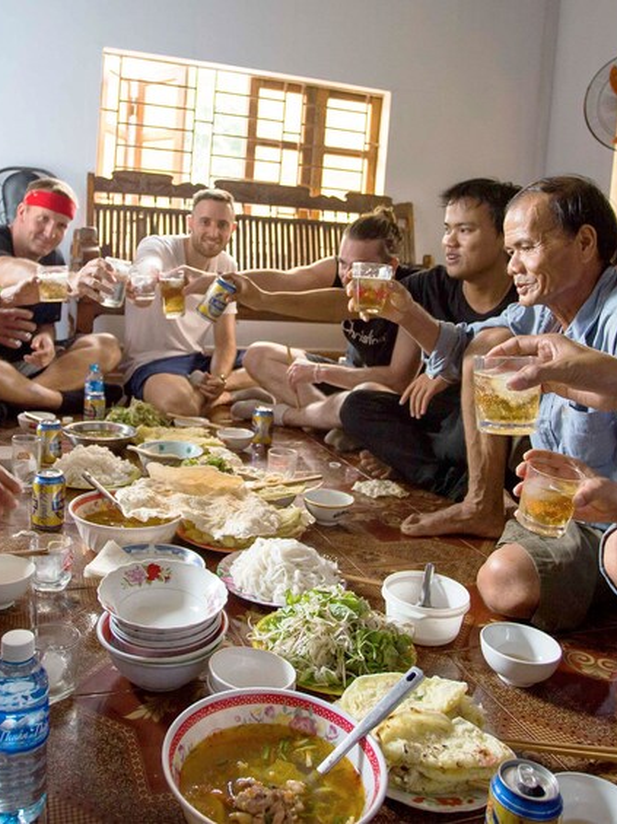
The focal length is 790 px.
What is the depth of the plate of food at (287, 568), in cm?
216.2
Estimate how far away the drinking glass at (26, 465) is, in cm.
298.3
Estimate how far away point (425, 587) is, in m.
2.072
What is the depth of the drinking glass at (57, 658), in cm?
174.3
